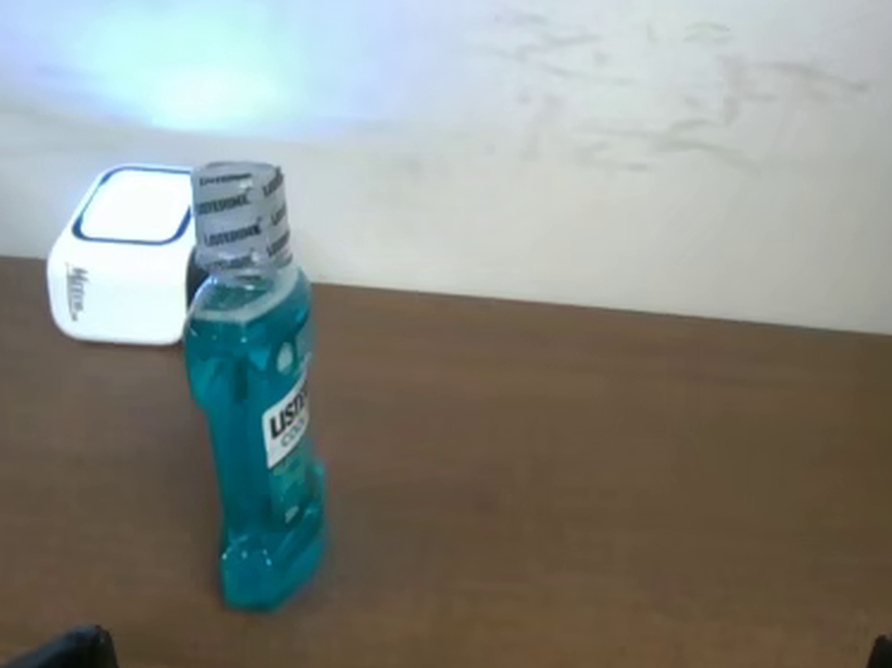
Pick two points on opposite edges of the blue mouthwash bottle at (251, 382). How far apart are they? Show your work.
True size ≈ 17.6 cm
Endpoints: (237, 164), (266, 608)
Size in the image = √((266 - 237)² + (608 - 164)²) = 445 px
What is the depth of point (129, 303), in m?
0.502
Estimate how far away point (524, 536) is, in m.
0.381
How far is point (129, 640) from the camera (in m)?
0.306
